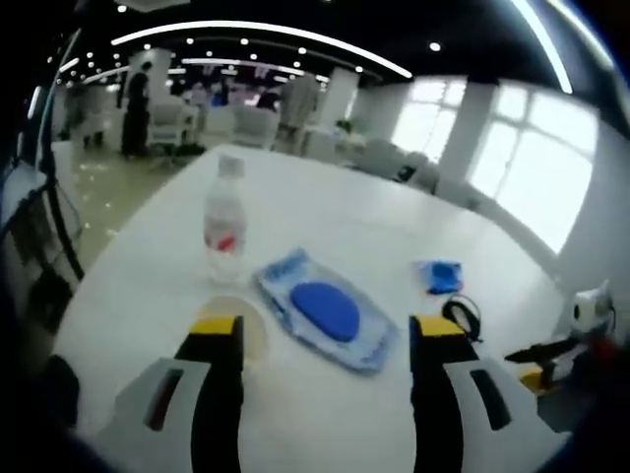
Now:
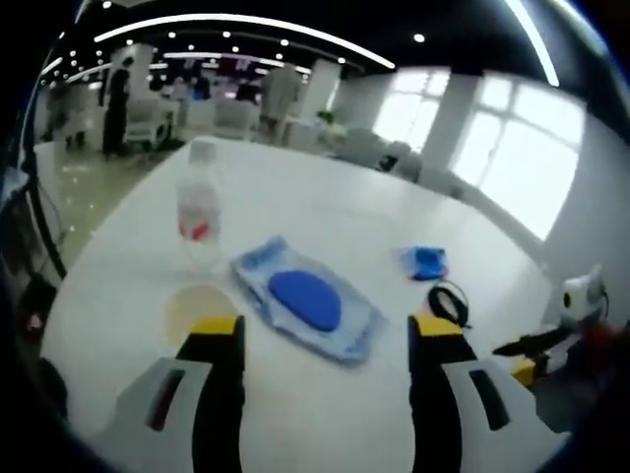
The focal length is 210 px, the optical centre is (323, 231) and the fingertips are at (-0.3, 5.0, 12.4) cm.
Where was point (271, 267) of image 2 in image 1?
[293, 279]
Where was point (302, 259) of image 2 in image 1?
[322, 271]
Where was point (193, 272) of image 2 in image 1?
[216, 281]
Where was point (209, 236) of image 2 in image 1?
[235, 249]
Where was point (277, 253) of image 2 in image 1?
[298, 265]
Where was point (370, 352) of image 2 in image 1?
[385, 362]
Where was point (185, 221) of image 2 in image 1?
[211, 232]
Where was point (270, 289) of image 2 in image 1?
[291, 299]
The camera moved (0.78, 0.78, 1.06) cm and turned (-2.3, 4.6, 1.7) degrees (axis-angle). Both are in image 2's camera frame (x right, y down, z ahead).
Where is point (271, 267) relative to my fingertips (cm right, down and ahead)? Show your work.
Same point in image 1: (293, 279)
Lens distortion: small
With the camera's turn undone = (293, 279) rotated by (2.3, -4.6, -1.7) degrees = (277, 272)
Parallax in x = 277 - 271 = 6 px, too small to triangulate
Estimated depth ~ 28.8 cm
Right of the camera ~ -7.4 cm
Down from the camera ~ 5.2 cm
From the fingertips = (right, down, depth) - fingertips = (-7.4, 5.2, 28.8) - (-0.3, 5.0, 12.4) = (-7.1, 0.2, 16.4) cm
Between the fingers? no
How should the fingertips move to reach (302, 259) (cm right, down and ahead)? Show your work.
Same point in image 1: (322, 271)
Lens distortion: small
With the camera's turn undone = (322, 271) rotated by (2.3, -4.6, -1.7) degrees = (306, 263)
Parallax in x = 306 - 302 = 4 px, too small to triangulate
Estimated depth ~ 32.1 cm
Right of the camera = (x - centre x) * depth / focal length = (302 - 323) * 32.1 / 210 = -3.2 cm
Down from the camera = (y - centre y) * depth / focal length = (259 - 231) * 32.1 / 210 = 4.3 cm
From the fingertips = (right, down, depth) - fingertips = (-3.2, 4.3, 32.1) - (-0.3, 5.0, 12.4) = (-2.9, -0.7, 19.7) cm
Between the fingers? no
